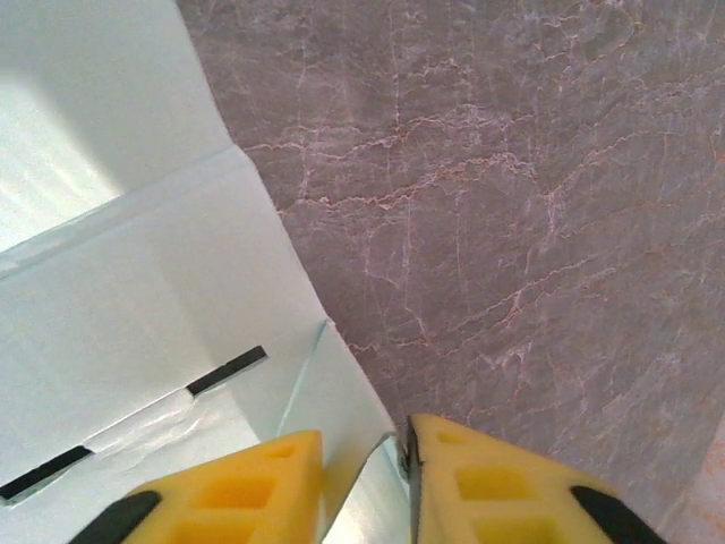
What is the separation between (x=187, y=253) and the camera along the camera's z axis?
0.107 meters

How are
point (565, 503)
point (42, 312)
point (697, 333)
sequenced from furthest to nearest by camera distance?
1. point (697, 333)
2. point (42, 312)
3. point (565, 503)

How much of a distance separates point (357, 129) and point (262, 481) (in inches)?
3.85

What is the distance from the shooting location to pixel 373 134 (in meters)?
0.134

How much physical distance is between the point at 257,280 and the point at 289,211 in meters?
0.023

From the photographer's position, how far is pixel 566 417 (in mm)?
256

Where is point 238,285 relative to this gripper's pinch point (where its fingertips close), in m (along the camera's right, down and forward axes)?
(-0.032, -0.032, 0.022)

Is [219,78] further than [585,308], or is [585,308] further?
[585,308]

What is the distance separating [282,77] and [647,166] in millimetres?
196

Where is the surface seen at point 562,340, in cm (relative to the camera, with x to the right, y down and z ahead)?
(10.5, 3.5, 22.8)

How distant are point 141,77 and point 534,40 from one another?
0.132 m

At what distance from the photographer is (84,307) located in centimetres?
9.9

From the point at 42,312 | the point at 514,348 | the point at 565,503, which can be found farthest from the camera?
the point at 514,348

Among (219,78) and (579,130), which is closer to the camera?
(219,78)

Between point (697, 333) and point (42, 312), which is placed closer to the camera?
point (42, 312)

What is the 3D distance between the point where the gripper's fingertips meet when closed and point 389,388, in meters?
0.079

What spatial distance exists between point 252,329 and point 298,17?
82mm

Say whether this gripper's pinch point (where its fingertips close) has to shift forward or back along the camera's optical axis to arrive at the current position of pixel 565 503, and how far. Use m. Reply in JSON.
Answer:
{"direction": "back", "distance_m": 0.035}

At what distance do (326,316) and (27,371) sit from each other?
74mm

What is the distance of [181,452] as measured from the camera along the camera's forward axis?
0.393 feet

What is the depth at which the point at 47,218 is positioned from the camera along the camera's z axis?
9.1 cm

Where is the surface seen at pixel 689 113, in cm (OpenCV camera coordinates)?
(17.1, -8.2, 22.7)

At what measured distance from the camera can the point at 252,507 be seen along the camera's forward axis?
0.072m

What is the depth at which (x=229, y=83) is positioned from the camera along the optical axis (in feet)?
0.358

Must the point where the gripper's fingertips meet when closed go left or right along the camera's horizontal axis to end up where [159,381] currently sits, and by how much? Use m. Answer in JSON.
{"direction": "left", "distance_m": 0.051}

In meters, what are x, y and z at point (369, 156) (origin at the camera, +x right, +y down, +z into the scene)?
(0.004, -0.035, 0.136)

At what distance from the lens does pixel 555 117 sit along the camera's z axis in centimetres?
17.5
